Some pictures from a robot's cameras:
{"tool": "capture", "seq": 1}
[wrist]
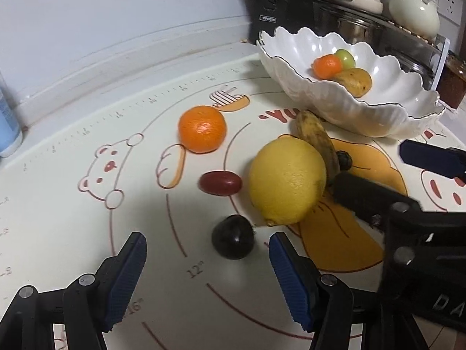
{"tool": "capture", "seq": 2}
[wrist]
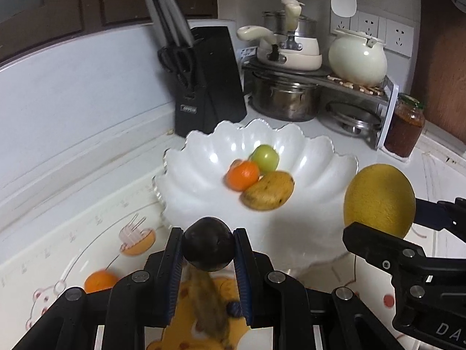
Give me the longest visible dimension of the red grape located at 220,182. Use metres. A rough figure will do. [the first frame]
0.03 meters
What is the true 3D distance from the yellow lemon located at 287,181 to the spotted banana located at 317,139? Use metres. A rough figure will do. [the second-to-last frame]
0.08 meters
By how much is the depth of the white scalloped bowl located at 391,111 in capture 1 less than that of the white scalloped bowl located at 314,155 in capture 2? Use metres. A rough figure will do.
0.20 meters
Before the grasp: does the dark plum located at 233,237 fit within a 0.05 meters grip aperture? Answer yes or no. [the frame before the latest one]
Yes
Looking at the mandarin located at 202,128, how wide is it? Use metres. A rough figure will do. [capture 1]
0.04 meters
